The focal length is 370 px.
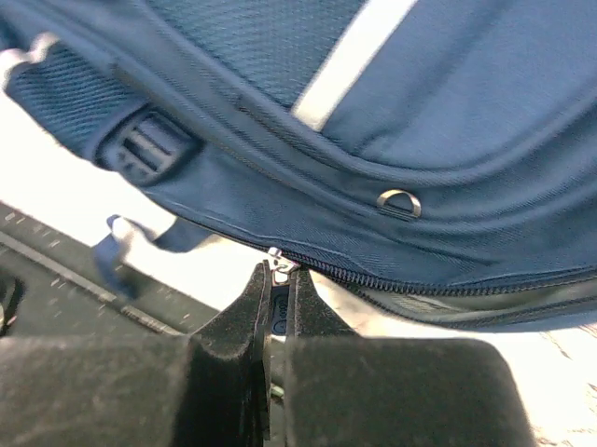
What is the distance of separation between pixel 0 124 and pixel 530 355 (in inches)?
15.30

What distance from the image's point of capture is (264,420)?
95mm

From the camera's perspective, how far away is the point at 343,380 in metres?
0.031

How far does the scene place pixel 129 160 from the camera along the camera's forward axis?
0.164 meters

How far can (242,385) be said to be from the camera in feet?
0.216

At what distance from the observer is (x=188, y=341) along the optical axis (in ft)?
0.135

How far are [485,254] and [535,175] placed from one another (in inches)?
1.09

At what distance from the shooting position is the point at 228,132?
120mm

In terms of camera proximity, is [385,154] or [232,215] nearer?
[385,154]

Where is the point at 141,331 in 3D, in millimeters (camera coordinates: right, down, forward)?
(-99, 65, 224)

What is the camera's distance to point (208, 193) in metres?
0.157

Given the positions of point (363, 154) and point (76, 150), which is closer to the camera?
point (363, 154)

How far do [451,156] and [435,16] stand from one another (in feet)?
0.115

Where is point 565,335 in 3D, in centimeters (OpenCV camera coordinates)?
(11.4, 4.7, 15.5)

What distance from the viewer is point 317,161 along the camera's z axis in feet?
0.365

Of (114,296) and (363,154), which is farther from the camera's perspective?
(114,296)

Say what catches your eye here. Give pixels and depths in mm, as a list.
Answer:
- zipper [419,288]: 126 mm

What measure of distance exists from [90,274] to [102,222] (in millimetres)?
37
